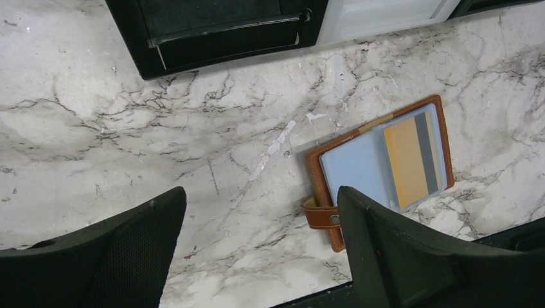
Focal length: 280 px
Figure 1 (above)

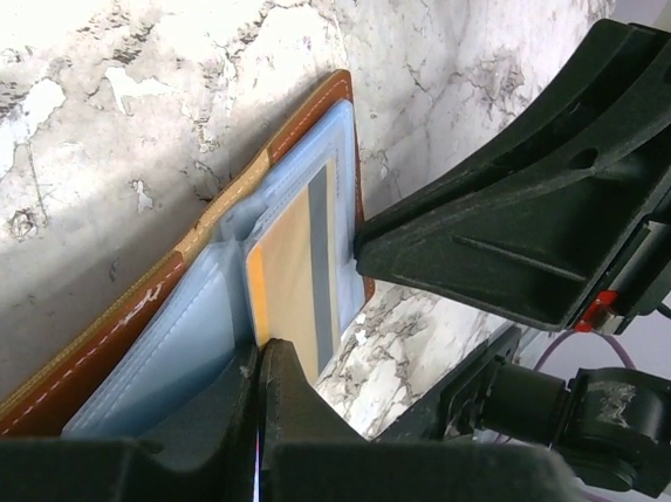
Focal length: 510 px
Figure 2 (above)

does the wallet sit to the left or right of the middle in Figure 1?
Right
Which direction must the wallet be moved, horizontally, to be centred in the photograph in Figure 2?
Right
